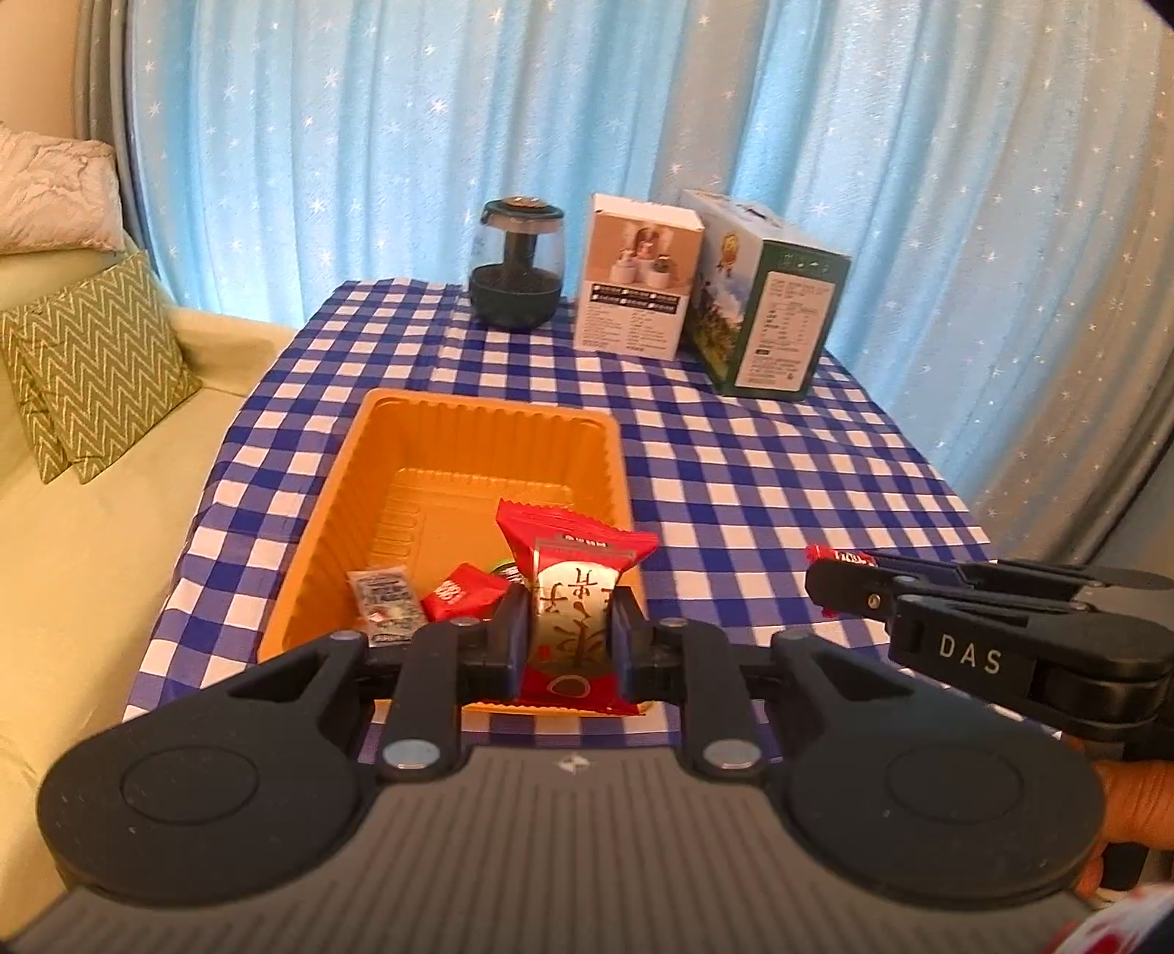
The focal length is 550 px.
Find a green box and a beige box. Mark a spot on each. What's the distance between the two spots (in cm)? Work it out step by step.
Green box: pixel (768, 289), depth ~ 56.6 cm
Beige box: pixel (642, 246), depth ~ 61.4 cm
Gap in the image plane ~ 15.0 cm
Depth gap = 61.4 - 56.6 = 4.8 cm
Distance = sqrt(gap in the image plane**2 + depth gap**2) = sqrt(15.0**2 + 4.8**2) = 15.7 cm
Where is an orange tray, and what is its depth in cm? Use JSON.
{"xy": [422, 472], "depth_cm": 47.0}
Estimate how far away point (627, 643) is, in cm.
10.6
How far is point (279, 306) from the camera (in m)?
1.110
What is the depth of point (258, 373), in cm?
103.6
